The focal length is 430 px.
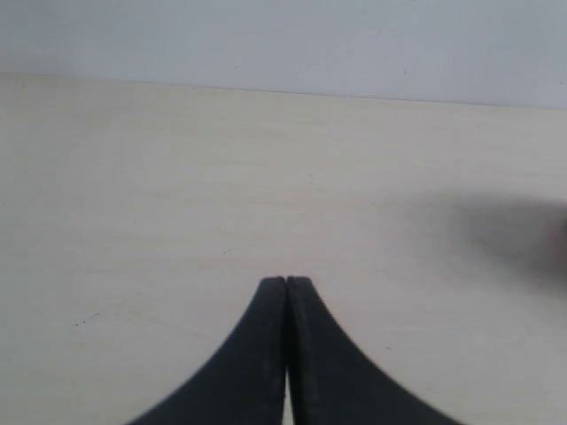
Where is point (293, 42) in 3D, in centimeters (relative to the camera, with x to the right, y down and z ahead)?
(1.7, -21.7, 62.9)

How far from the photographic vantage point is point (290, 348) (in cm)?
9.8

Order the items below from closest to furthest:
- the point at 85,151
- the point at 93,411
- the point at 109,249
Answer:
the point at 93,411, the point at 109,249, the point at 85,151

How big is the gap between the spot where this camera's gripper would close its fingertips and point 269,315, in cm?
2.8

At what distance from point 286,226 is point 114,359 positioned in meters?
0.184

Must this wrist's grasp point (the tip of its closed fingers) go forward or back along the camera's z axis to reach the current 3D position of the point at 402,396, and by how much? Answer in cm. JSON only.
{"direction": "back", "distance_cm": 5.4}

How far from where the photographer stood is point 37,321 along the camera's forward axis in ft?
1.004

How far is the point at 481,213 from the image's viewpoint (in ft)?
1.489

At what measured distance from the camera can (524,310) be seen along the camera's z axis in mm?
350

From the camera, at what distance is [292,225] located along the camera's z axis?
412 mm

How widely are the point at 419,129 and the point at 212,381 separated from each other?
58.2cm

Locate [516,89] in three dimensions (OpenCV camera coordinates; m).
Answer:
(0.366, -0.161, 0.686)

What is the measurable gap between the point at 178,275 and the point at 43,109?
0.349 metres

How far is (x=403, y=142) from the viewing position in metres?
0.570

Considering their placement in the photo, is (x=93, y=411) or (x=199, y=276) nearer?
(x=93, y=411)

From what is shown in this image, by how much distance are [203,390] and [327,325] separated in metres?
0.031

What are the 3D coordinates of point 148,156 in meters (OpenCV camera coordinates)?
(-0.150, -0.041, 0.490)

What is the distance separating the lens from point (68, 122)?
53.7 cm

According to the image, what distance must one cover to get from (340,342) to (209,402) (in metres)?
0.029

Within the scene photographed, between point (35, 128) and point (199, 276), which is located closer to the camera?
point (199, 276)

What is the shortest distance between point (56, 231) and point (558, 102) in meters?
0.733

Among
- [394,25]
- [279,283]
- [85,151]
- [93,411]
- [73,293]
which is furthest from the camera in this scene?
[394,25]

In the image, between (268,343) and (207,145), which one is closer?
(268,343)

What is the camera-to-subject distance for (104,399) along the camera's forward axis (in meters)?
0.266

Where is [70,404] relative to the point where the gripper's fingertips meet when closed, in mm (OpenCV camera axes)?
(-127, 94, 143)

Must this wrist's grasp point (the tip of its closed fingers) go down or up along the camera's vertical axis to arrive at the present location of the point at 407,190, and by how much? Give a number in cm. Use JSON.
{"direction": "up", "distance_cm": 3.4}

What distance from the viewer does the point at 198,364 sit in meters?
0.289
